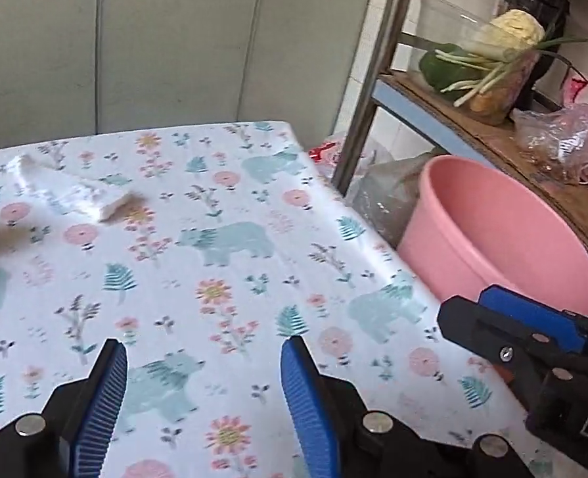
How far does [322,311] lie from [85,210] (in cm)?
17.5

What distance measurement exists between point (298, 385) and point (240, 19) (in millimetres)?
1015

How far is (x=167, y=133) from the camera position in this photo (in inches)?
13.58

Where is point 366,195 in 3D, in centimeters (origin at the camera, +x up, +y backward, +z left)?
(7.7, -72.2, -13.2)

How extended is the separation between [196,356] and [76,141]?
21.9 cm

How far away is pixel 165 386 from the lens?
0.611ft

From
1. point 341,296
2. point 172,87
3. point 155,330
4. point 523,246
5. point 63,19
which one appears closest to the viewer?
point 155,330

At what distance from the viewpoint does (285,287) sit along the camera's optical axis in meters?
0.263

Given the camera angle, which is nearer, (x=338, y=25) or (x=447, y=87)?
(x=447, y=87)

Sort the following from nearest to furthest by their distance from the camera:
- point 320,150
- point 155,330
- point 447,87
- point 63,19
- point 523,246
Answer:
point 155,330, point 523,246, point 447,87, point 63,19, point 320,150

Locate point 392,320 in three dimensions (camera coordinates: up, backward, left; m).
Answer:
(-0.053, -0.264, -0.068)

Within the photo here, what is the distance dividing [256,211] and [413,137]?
909 millimetres

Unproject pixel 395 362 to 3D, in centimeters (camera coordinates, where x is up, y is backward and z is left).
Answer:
(-7.5, -23.8, -6.5)

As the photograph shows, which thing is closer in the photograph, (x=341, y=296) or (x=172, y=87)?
(x=341, y=296)

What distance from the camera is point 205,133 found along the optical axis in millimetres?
362

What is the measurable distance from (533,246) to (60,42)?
0.944 m

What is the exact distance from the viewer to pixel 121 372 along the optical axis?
10.4 cm

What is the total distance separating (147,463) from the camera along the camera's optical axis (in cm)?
15.3

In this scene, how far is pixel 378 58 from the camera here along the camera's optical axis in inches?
24.77

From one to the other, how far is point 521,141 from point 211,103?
808 mm

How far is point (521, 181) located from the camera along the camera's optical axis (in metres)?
0.465

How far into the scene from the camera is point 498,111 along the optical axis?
22.36 inches

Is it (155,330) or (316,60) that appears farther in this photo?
(316,60)
